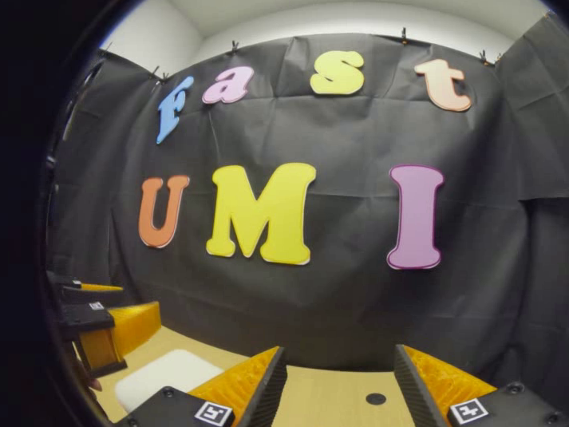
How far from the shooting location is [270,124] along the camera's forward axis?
2.811ft

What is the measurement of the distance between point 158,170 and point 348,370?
3.794ft

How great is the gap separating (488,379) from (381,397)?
0.55m

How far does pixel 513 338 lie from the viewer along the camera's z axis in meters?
0.52

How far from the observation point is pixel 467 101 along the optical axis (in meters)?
0.68

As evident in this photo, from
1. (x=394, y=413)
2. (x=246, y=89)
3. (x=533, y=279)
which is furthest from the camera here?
(x=246, y=89)

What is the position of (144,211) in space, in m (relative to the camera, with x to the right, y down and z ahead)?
(-0.622, -0.024, 0.976)

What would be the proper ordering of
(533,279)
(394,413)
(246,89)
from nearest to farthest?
1. (394,413)
2. (533,279)
3. (246,89)

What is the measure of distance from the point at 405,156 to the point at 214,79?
980 millimetres

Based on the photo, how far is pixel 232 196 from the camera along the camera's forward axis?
0.83 m

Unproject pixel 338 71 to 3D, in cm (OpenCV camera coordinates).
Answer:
(17.2, -64.8, 83.6)

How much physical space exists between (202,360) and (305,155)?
84.8cm

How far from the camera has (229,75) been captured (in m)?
0.99

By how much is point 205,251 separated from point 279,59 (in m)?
0.95

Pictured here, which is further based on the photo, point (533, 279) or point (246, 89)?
point (246, 89)

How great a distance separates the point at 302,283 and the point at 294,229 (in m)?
0.18

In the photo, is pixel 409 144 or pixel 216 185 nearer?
pixel 409 144

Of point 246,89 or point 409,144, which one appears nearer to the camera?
point 409,144

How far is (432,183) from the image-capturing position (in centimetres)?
63.8

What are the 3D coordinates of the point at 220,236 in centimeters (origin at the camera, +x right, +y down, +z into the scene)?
(-21.4, 8.2, 81.1)

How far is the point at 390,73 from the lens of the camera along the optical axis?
783mm

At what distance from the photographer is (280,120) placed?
853mm

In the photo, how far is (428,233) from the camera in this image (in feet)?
2.02
